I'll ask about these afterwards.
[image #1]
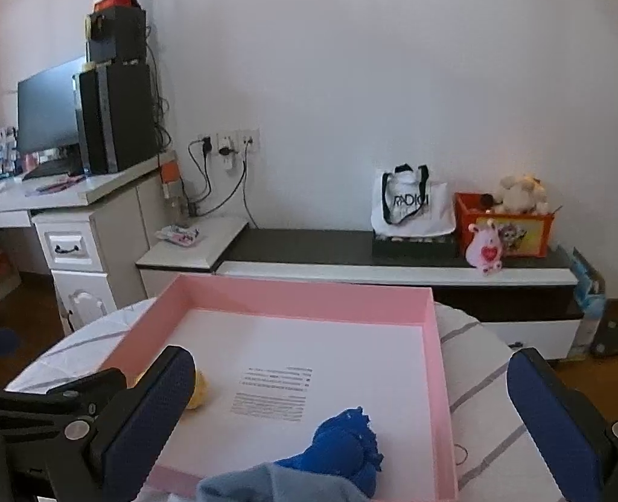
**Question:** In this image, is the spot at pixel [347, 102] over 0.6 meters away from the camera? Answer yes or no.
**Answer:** yes

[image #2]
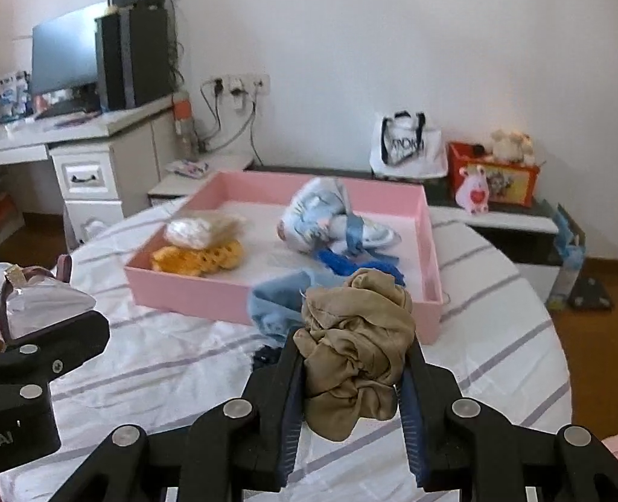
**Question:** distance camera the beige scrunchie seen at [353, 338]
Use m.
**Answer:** Maybe 0.10 meters.

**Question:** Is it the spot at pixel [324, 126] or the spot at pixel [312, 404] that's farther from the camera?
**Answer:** The farther one is the spot at pixel [324, 126].

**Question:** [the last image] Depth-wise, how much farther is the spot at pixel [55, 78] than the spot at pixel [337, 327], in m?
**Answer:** 1.37 meters more distance.

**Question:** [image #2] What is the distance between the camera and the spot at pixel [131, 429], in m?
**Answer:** Its depth is about 0.07 meters.

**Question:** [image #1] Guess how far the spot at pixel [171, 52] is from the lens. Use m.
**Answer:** Roughly 1.43 meters.

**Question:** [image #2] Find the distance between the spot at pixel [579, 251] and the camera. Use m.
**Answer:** Close to 1.09 meters.

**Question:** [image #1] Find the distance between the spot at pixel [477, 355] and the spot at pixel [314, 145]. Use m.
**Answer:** Just about 1.32 meters.

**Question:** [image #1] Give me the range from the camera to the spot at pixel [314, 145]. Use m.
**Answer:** That's 1.51 meters.

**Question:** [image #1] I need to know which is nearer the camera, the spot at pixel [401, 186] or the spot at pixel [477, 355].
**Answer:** The spot at pixel [477, 355], by the look of it.

